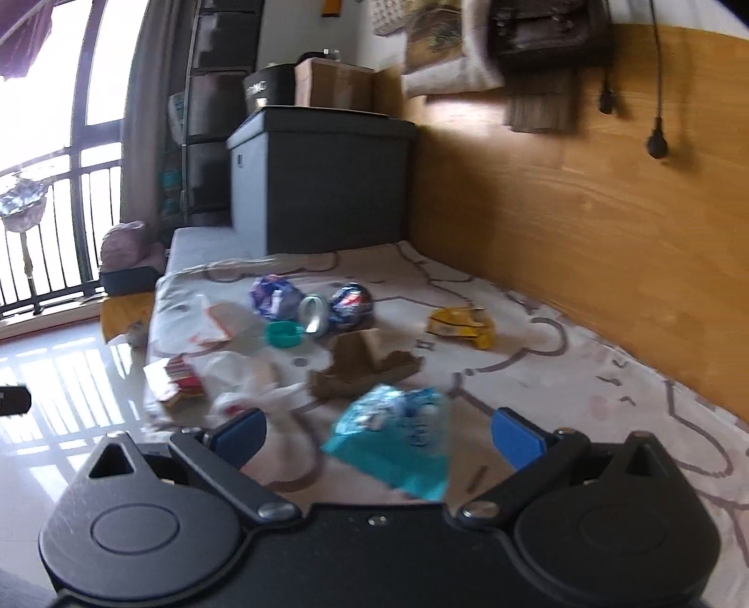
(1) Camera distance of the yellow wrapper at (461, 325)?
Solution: 48.2 cm.
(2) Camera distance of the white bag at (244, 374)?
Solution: 32.4 cm.
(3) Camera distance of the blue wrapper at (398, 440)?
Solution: 26.2 cm.
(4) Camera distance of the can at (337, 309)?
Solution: 47.7 cm.
